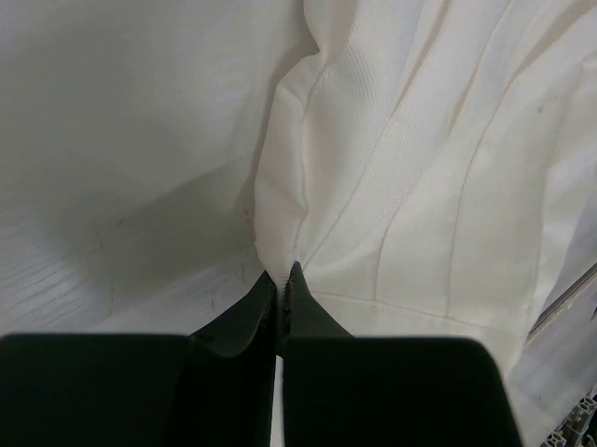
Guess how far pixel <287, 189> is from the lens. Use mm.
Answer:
Somewhere near 148 millimetres.
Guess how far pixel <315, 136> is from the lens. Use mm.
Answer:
Somewhere near 150 millimetres.
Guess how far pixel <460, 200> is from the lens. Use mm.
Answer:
Somewhere near 235 millimetres.
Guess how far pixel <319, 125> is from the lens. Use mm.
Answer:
Somewhere near 148 millimetres.
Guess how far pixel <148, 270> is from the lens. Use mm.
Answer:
Somewhere near 136 millimetres.
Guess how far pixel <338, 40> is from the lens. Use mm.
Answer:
Somewhere near 135 millimetres.
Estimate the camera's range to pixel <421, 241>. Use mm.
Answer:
Pixel <421, 241> sits about 227 millimetres away.
